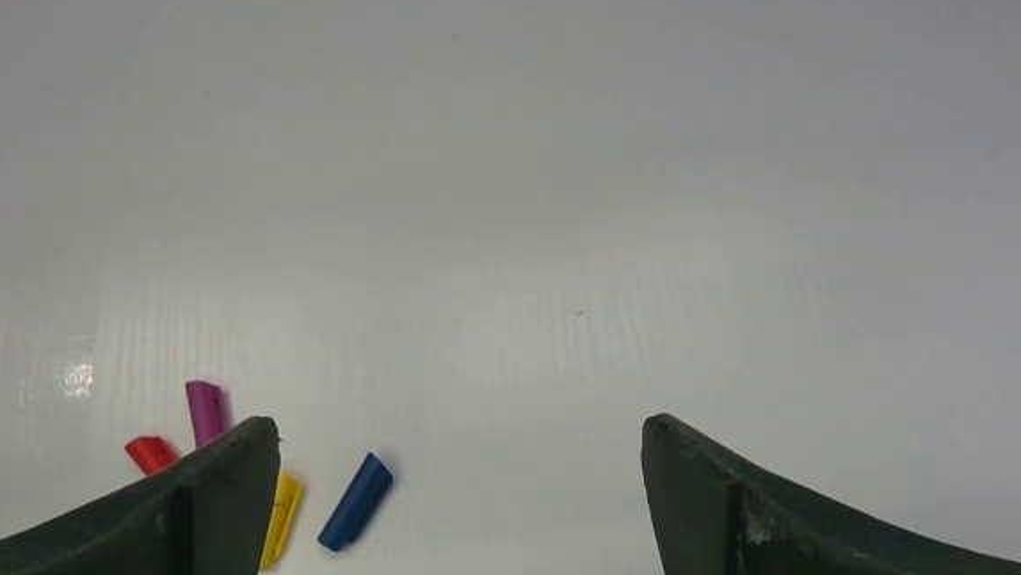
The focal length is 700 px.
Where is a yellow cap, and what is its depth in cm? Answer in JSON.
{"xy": [292, 497], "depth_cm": 29.2}
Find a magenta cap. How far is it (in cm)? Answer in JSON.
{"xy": [205, 396], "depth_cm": 30.5}
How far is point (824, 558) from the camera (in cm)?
7.5
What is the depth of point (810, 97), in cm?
32.9
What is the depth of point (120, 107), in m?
0.36
